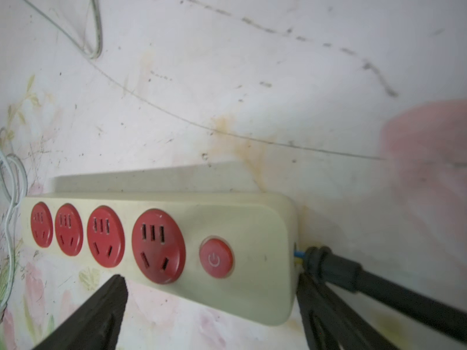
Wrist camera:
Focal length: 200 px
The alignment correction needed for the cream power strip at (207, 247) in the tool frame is 0 centimetres to the left and 2 centimetres up.
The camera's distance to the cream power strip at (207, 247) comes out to 9 centimetres.
